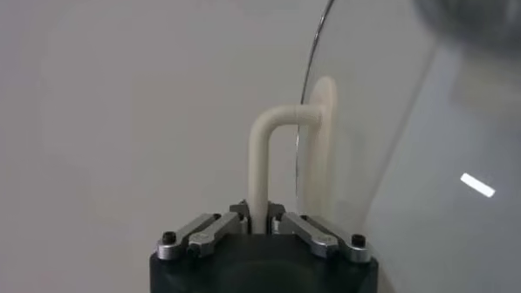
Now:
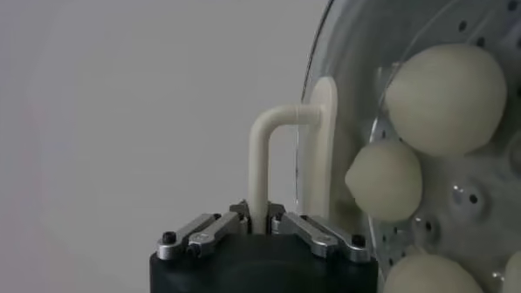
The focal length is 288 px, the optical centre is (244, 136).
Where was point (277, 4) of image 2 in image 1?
out of view
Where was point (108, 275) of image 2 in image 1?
[123, 82]
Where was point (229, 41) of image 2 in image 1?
out of view
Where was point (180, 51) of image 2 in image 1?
out of view
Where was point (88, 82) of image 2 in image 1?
out of view
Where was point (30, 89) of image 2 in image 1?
out of view
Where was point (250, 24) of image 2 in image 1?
out of view
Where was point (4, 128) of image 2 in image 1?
out of view
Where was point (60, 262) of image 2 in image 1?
[69, 60]
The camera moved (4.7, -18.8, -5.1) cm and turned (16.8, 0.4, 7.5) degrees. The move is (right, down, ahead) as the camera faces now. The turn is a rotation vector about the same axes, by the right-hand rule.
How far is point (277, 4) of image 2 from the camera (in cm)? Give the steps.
In image 1: out of view, so can't triangulate
Depth by eye ≈ 48.5 cm
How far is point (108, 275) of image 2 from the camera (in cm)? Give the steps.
In image 1: (123, 82)
Lens distortion: small
Without the rotation = (123, 82) rotated by (-16.8, -0.4, -7.5) degrees = (121, 183)
Parallax in y = 183 - 275 = -92 px
Pixels from centre = 183 - 136 = 47 px
Depth = (focal length · move down - pixels from centre · move ahead) / parallax = (288 · (-18.8) - 47 · (-5.1)) / (-92) = (-5414.4 - (-239.7)) / (-92) = -5174.7 / (-92) = 56.2 cm
